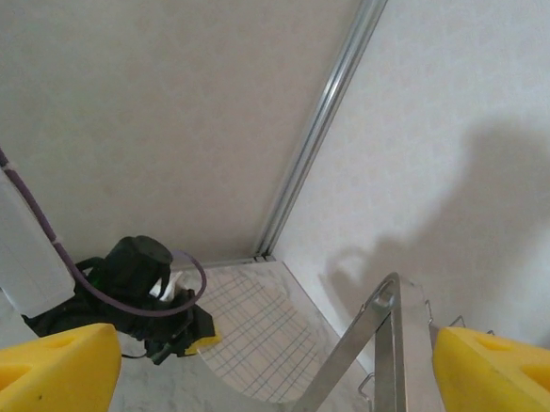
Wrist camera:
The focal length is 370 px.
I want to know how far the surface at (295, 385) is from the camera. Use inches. 24.8 inches
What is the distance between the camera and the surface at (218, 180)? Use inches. 31.4 inches
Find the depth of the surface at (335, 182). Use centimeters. 80.6 centimeters
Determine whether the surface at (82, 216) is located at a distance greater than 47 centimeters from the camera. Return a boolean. true
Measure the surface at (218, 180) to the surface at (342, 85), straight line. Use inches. 13.0 inches
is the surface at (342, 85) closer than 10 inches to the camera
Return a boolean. false
